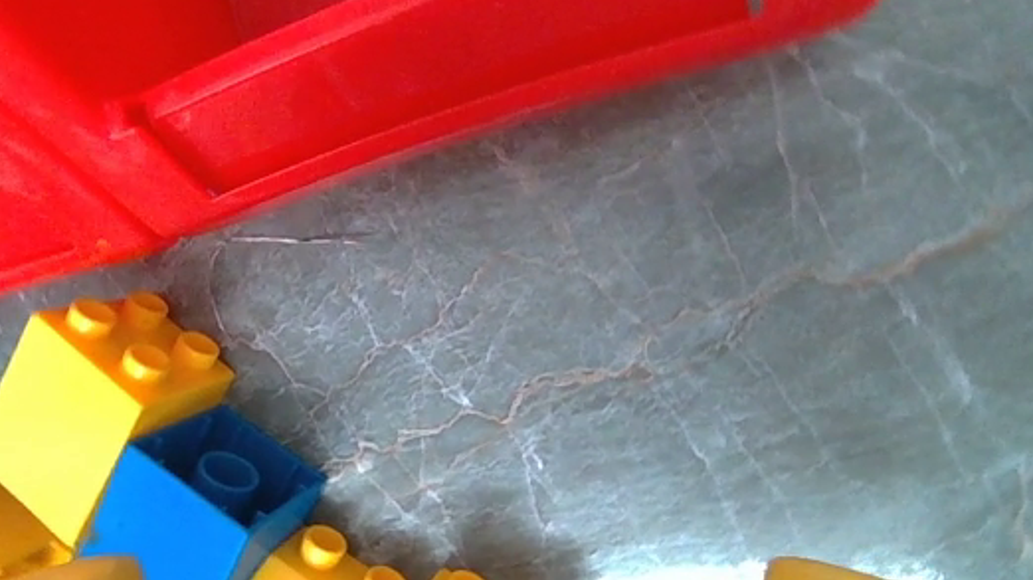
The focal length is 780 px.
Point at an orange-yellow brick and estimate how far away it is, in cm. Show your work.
Pixel: (97, 375)
Edges: (1, 484), (167, 317)
Apparent span = √((167 - 1)² + (484 - 317)²) = 235 px
Real span ≈ 4.9 cm
Distance from the camera = focal length · real span / apparent span = 780 · 4.9 / 235 = 16.3 cm
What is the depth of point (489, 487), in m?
0.161
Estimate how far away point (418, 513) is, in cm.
16.7
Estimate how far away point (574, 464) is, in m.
0.154
